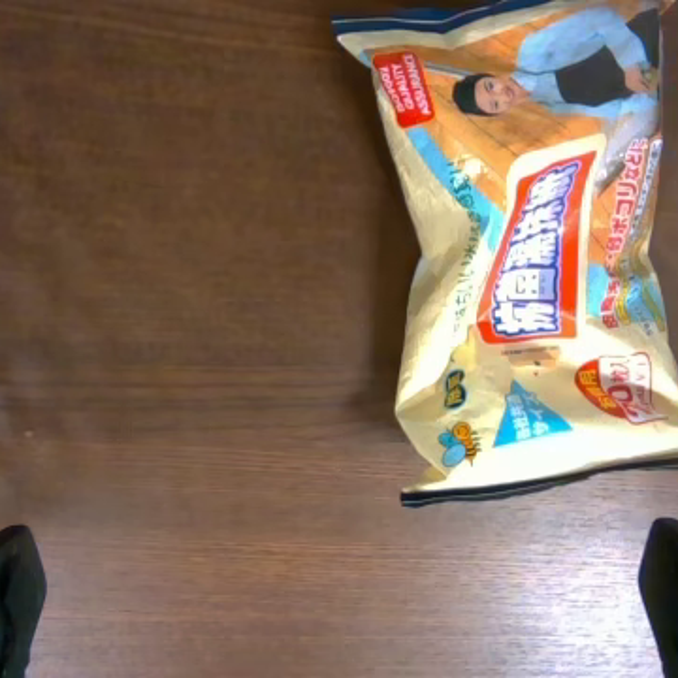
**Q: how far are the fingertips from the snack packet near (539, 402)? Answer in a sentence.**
Measured from the fingertips, the snack packet near (539, 402) is 180 millimeters away.

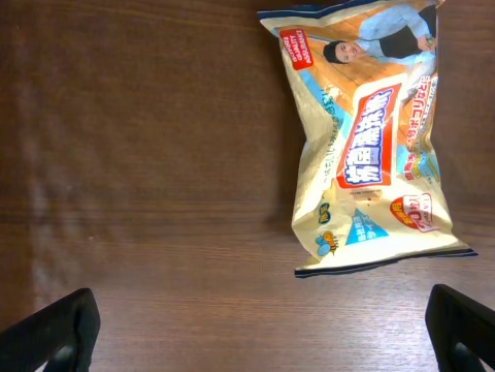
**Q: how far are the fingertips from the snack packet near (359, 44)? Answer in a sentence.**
Measured from the fingertips, the snack packet near (359, 44) is 192 millimeters away.

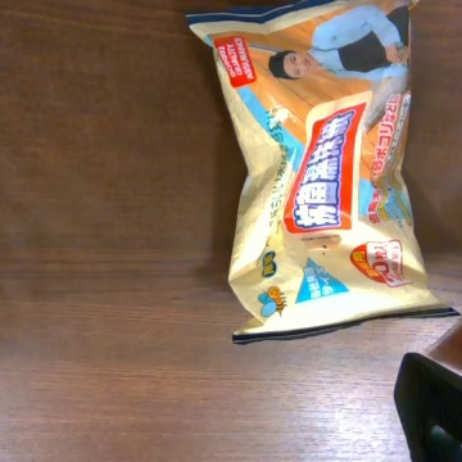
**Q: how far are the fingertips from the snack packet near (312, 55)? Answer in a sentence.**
Measured from the fingertips, the snack packet near (312, 55) is 194 millimeters away.

